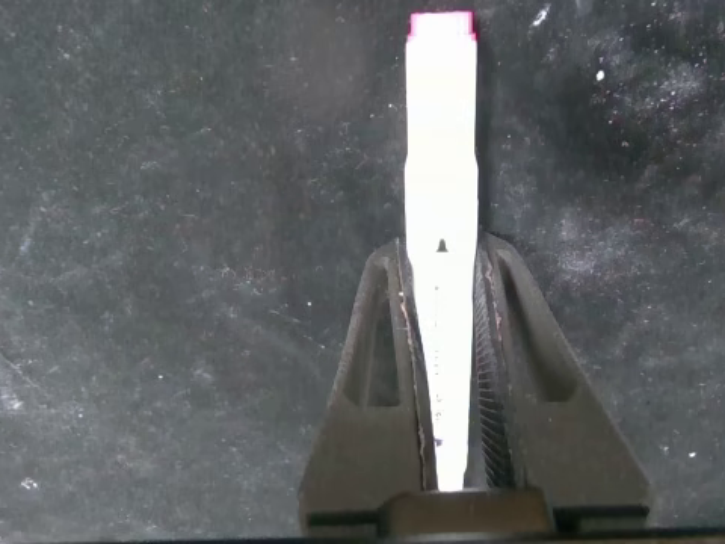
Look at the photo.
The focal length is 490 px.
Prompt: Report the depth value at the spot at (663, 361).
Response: Approximately 13.5 cm.

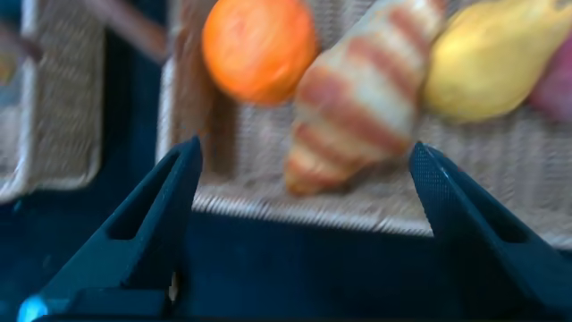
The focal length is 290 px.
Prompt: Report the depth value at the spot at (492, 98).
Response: Approximately 16.5 cm.

